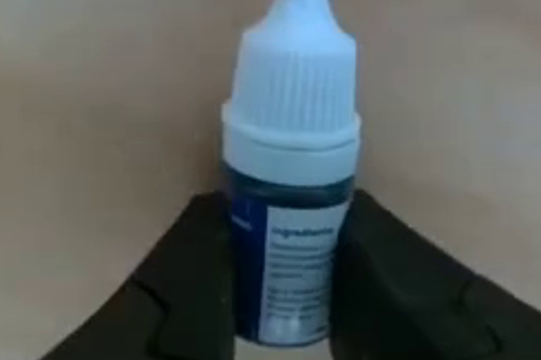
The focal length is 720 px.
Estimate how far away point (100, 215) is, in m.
0.104
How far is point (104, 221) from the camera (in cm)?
10.4
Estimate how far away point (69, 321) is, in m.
0.109
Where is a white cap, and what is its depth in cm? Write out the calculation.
Position in the image: (288, 113)
Endpoints: (235, 76), (354, 76)
Span in the image = 354 - 235 = 119 px
Real span ≈ 1.5 cm
Depth = focal length · real span / span in the image = 720 · 1.5 / 119 = 9.1 cm
